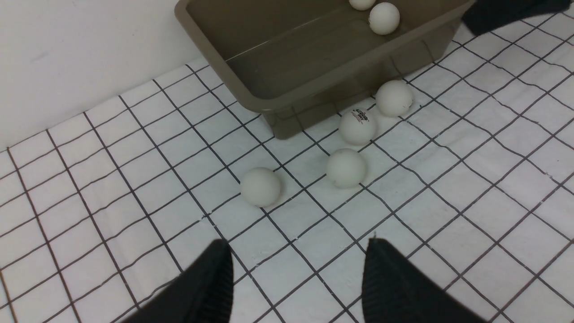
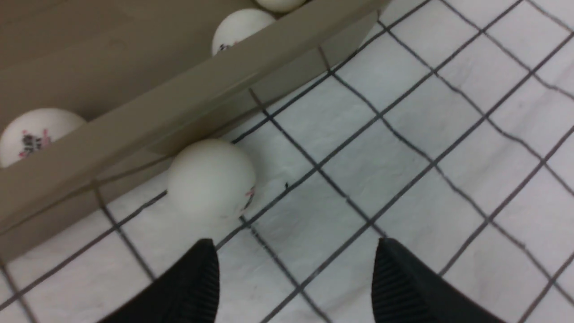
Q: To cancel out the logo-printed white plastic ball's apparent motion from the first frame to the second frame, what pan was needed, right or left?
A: Left.
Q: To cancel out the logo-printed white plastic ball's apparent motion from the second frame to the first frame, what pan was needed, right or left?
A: Right.
